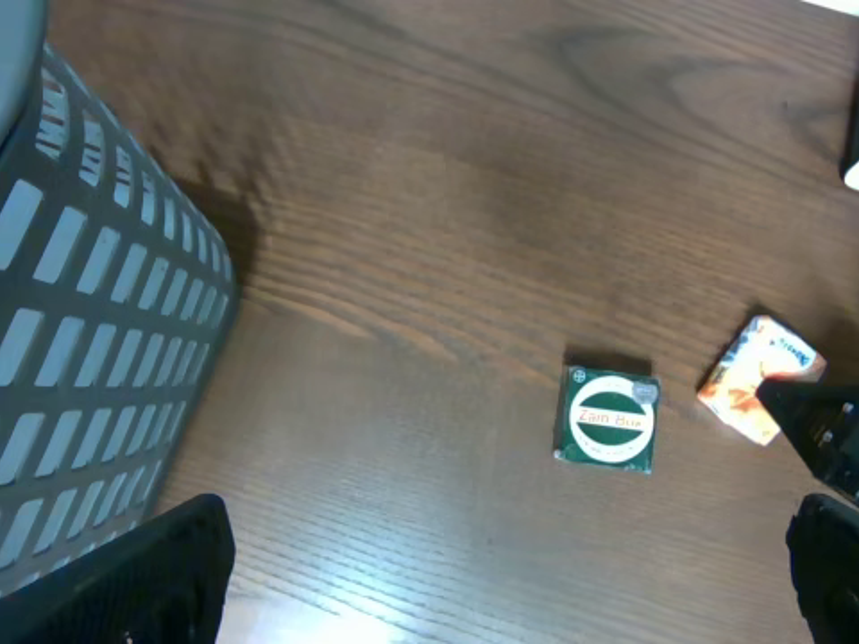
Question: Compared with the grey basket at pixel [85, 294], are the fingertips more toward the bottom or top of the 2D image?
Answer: bottom

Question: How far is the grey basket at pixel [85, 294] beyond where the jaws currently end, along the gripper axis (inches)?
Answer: 4.9

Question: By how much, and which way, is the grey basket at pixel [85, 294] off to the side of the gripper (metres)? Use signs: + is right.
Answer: -0.153

